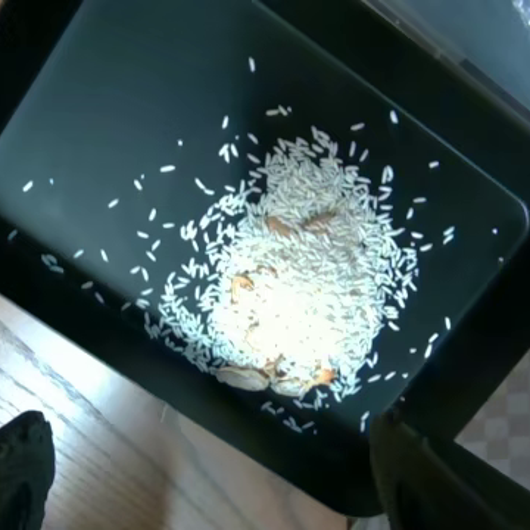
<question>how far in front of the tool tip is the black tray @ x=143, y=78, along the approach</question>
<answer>179 millimeters.</answer>
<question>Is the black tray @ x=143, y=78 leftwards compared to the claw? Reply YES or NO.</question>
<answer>YES.</answer>
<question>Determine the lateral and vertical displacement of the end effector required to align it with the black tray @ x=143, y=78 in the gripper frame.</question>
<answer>Left by 31 millimeters, then up by 52 millimeters.</answer>
